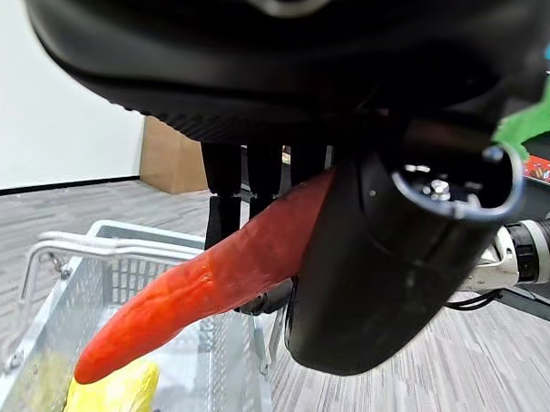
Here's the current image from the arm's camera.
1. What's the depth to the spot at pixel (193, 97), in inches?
2.5
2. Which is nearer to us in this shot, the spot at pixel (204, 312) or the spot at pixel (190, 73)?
spot at pixel (190, 73)
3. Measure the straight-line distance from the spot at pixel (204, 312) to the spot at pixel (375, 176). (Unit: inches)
3.1
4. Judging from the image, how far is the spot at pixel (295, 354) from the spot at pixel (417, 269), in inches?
2.1
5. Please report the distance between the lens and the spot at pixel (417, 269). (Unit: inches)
2.5
